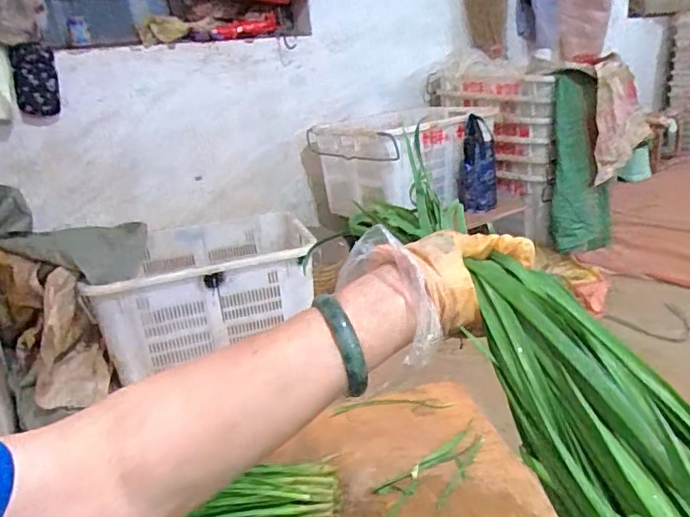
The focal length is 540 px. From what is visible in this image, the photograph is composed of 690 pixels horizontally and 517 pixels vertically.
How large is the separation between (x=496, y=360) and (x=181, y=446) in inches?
7.40

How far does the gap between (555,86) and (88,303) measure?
72.44 inches

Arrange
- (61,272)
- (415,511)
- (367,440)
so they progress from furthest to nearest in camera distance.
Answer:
1. (61,272)
2. (367,440)
3. (415,511)

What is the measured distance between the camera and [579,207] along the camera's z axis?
221.3cm

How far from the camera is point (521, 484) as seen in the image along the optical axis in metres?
0.694

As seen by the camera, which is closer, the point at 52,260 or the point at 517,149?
the point at 52,260

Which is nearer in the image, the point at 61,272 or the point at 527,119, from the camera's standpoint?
the point at 61,272

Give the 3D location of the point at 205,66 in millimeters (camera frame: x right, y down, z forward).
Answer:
(-469, -649, 1843)

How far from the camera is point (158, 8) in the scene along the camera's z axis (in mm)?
1796

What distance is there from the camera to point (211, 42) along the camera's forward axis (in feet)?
6.080

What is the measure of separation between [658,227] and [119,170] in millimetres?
2322

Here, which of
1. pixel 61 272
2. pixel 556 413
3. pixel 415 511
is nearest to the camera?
pixel 556 413

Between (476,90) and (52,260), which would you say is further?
(476,90)

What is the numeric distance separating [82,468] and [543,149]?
2259 millimetres

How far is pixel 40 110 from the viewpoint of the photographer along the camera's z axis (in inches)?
62.14

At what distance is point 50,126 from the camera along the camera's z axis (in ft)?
5.270

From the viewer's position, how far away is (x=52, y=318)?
1.319 meters

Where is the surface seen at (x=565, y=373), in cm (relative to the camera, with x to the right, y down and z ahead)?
(12.5, 6.5, 30.0)

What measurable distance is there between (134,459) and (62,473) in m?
0.033

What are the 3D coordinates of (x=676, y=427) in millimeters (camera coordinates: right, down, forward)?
(170, 87, 269)

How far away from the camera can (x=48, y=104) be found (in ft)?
5.192

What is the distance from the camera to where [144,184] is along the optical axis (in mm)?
1842

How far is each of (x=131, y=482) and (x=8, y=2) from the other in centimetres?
161.3
